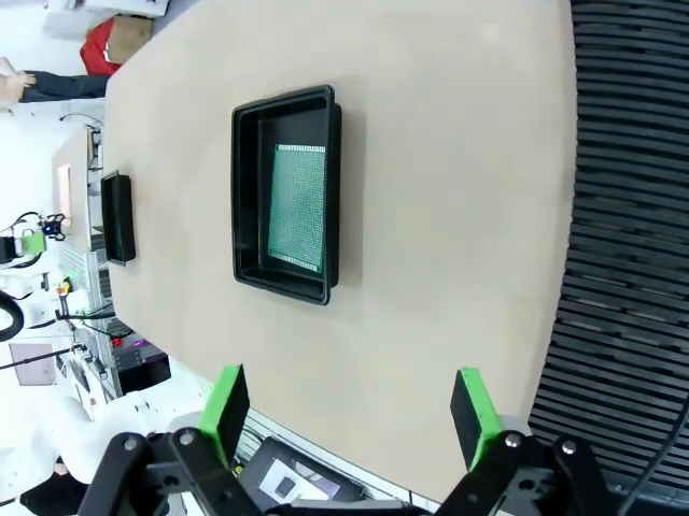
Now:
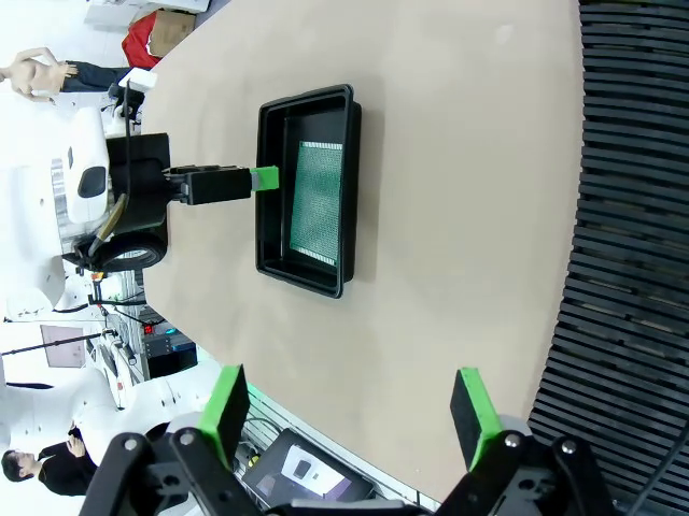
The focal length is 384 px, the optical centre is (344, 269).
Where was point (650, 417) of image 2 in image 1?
[648, 404]
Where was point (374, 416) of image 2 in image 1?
[367, 421]
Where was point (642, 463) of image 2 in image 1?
[641, 448]
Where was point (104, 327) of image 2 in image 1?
[73, 342]
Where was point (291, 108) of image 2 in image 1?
[266, 110]
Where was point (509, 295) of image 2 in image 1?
[503, 293]
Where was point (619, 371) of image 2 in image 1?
[617, 362]
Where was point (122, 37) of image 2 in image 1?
[79, 44]
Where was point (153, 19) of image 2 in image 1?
[110, 25]
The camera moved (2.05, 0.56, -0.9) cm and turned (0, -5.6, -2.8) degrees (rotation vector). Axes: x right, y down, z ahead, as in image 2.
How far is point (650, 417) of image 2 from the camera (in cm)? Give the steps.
Same point in image 1: (648, 404)
Lens distortion: too large to triangulate
Depth ≈ 16.9 cm
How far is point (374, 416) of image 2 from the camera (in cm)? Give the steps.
Same point in image 1: (367, 421)
Lens distortion: too large to triangulate
Depth ≈ 37.3 cm
